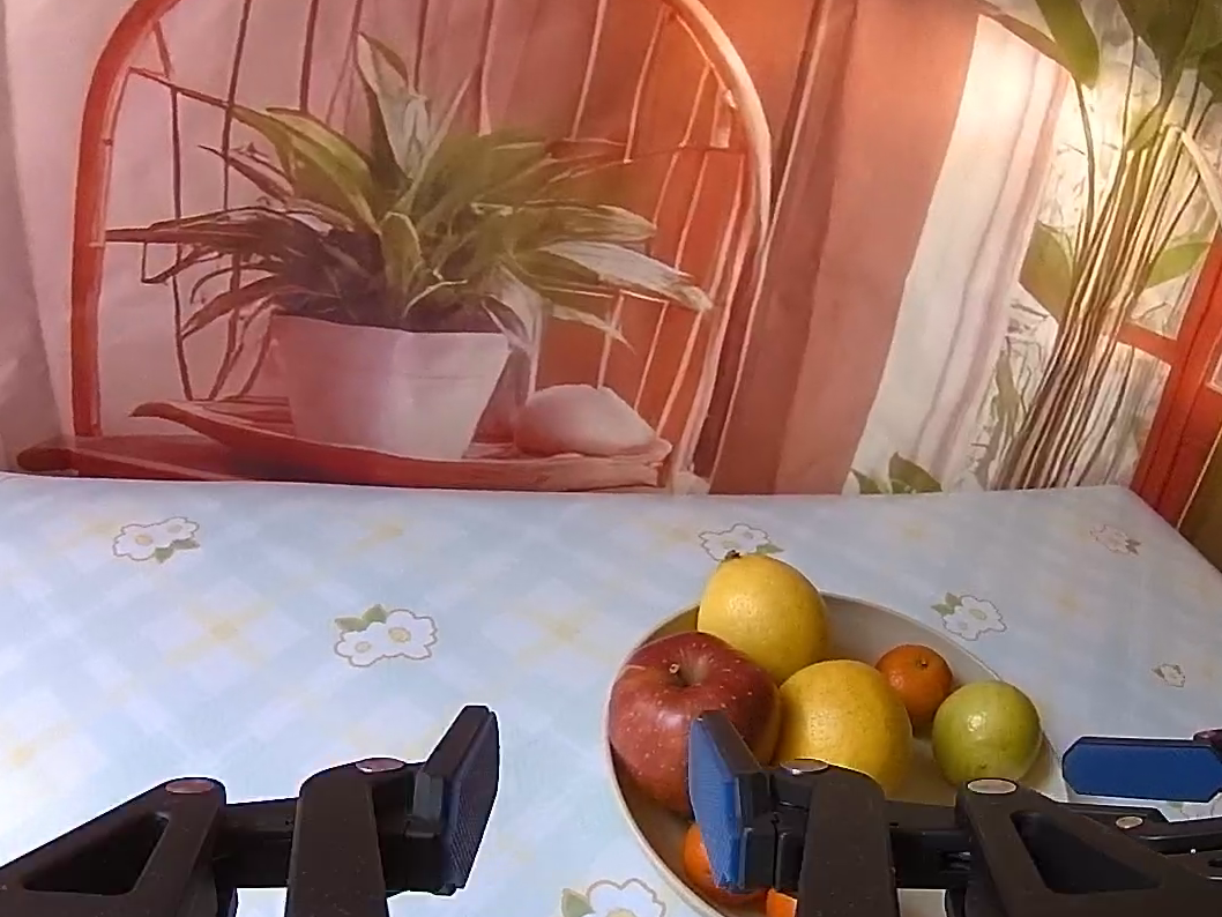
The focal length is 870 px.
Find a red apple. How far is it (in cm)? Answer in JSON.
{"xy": [680, 678], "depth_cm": 28.4}
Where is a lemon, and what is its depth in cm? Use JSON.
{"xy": [841, 714], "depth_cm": 27.9}
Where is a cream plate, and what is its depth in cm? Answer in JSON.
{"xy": [867, 631], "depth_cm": 37.0}
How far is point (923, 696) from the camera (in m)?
0.331
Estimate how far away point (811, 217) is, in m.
0.492
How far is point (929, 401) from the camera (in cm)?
59.0
